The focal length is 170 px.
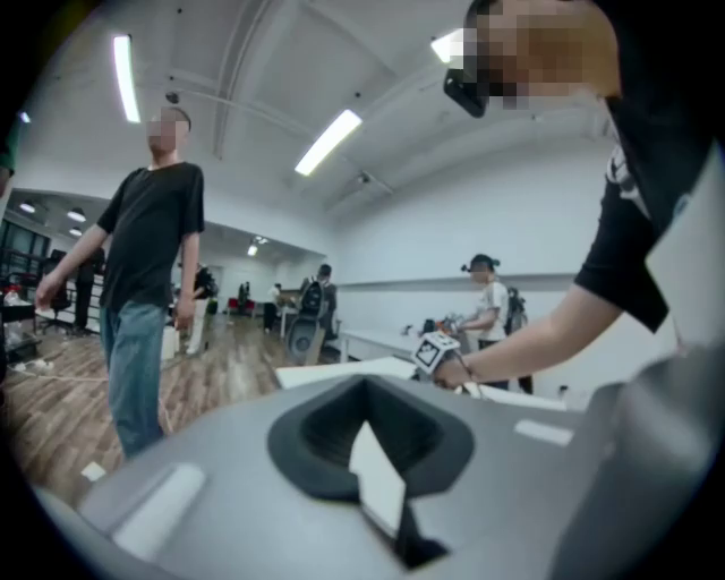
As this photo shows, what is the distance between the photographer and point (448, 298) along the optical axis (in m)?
2.030

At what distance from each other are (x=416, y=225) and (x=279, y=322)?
4.872 metres

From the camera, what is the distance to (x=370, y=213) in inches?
124.60

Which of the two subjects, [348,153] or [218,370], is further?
[348,153]

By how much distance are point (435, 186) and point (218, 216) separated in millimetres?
3557

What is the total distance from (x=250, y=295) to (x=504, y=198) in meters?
7.277

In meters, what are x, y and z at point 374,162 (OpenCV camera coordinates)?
(0.173, -2.092, 2.429)

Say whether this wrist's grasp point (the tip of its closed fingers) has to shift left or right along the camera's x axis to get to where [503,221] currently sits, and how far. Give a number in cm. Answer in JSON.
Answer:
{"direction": "right", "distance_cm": 156.9}

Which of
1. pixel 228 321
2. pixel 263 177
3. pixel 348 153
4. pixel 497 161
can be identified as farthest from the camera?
pixel 228 321

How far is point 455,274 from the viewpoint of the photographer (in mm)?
1920

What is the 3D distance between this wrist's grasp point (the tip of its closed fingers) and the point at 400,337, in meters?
1.861

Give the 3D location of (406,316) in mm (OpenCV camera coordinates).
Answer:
(617, 397, 2440)

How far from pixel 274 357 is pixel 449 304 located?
2.835 m

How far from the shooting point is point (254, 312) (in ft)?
19.837

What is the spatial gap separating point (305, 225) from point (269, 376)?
2918 mm

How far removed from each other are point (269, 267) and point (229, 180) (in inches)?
159.86

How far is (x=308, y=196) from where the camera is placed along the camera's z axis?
11.315 feet

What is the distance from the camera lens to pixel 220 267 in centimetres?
507.0

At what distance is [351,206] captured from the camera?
3.478 meters

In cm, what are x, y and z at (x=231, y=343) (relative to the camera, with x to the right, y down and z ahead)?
(-255.6, 105.2, 274.4)

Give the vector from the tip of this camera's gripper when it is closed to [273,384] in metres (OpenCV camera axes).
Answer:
(-1.092, 1.091, 1.650)

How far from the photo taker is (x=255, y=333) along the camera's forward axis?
3873 mm

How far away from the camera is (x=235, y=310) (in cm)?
563.0

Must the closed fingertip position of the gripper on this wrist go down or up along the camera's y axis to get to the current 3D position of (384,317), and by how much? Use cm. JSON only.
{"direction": "down", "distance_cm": 40.4}

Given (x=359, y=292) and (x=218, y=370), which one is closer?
(x=218, y=370)

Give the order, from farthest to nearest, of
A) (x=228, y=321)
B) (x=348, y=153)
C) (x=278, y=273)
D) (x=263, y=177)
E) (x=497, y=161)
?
(x=278, y=273)
(x=228, y=321)
(x=263, y=177)
(x=348, y=153)
(x=497, y=161)

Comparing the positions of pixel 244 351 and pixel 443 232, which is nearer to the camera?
pixel 443 232
